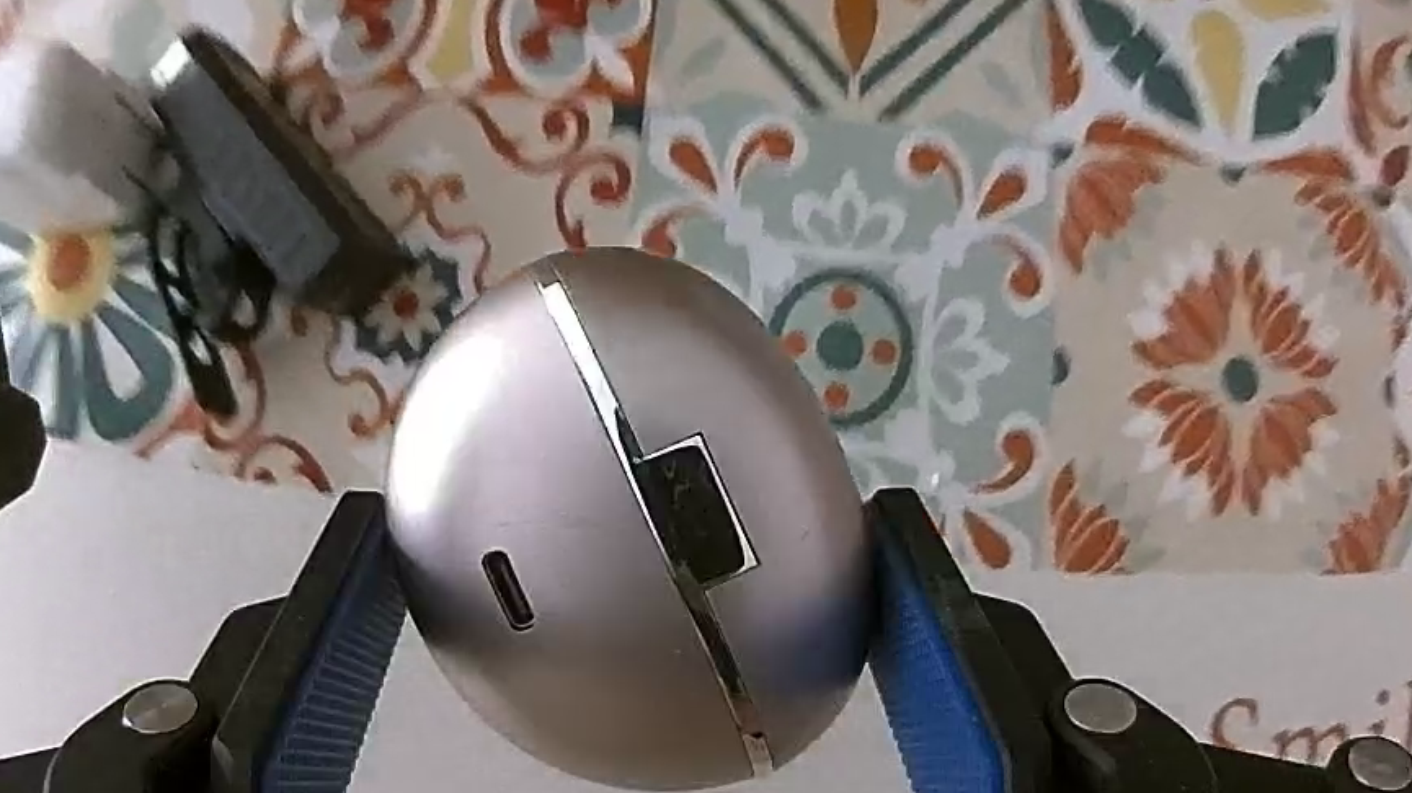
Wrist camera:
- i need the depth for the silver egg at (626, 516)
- 9.7 cm
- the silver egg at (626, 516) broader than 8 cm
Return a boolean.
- False
